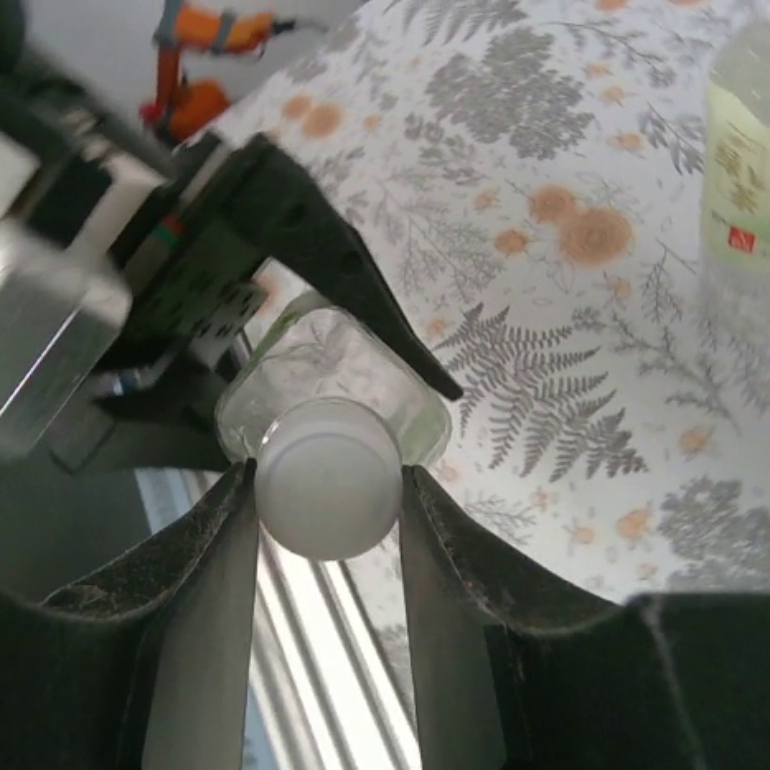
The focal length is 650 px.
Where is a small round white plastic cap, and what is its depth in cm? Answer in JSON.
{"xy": [330, 462], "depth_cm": 13.5}
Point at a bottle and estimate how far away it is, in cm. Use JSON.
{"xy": [330, 413], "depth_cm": 14.0}
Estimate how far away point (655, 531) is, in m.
0.36
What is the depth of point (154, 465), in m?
0.19
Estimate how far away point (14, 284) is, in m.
0.10
